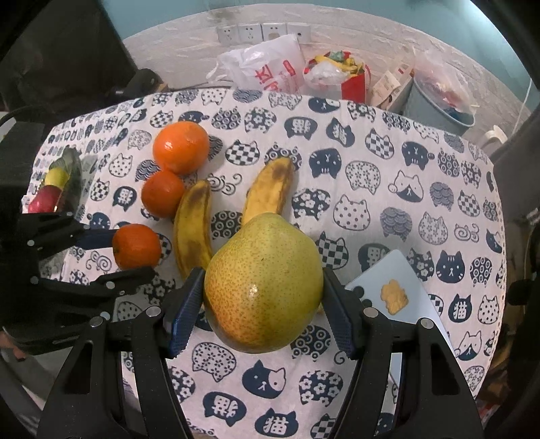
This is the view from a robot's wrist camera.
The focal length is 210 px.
How far off is the pear @ (263, 280) from whoever took this picture? -> roughly 0.084m
Is it the case that pixel (239, 319) lies farther from the camera than the pale card? (Y/N) -> N
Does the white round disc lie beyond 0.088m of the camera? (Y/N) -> I can't find the white round disc in this picture.
